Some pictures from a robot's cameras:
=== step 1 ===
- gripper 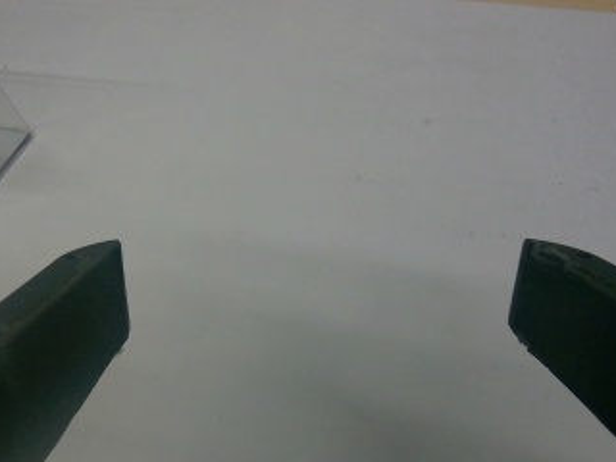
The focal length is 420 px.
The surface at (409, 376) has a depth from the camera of 14.2 centimetres.
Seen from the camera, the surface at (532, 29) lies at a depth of 26.2 centimetres.
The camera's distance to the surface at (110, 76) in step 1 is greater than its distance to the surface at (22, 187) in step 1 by 5.1 centimetres.
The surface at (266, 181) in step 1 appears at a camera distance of 19.3 centimetres.
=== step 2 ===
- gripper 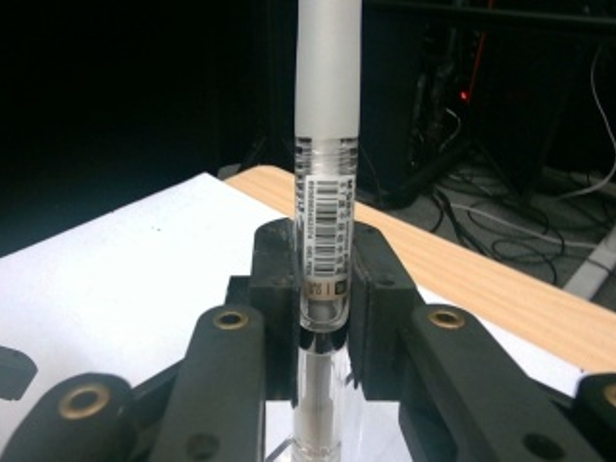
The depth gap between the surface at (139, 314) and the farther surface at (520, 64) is 127.4 centimetres.
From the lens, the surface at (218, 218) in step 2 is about 41.9 centimetres away.
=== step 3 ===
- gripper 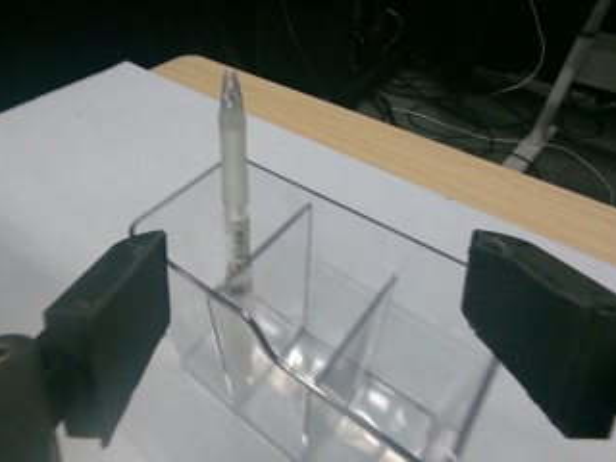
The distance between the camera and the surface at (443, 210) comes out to 31.6 centimetres.
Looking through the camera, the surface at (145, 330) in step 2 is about 29.4 centimetres away.
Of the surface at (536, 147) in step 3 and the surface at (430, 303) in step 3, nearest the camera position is the surface at (430, 303) in step 3.
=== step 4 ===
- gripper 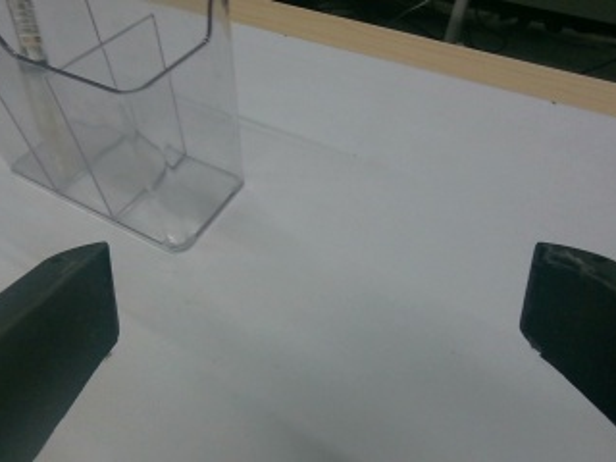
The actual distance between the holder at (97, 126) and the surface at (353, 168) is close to 13.7 centimetres.
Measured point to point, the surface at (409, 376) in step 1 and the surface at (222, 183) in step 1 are 11.4 centimetres apart.
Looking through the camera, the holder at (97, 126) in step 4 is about 15.3 centimetres away.
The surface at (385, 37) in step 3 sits 182.8 centimetres from the camera.
